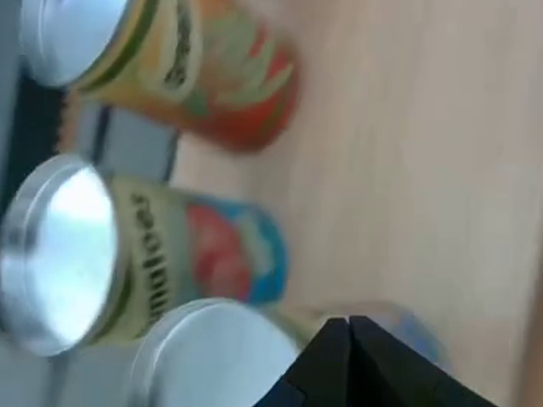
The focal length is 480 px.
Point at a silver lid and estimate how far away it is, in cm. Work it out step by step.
Location: (56, 252)
Edges: (59, 156), (59, 352)
Size in pixels = 352 - 156 = 196 px
Real size ≈ 6.9 cm
Distance from the camera = focal length × real size / size in pixels = 480 × 6.9 / 196 = 16.9 cm
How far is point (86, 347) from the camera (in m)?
0.157
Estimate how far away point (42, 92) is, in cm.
187.9
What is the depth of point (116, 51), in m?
0.159
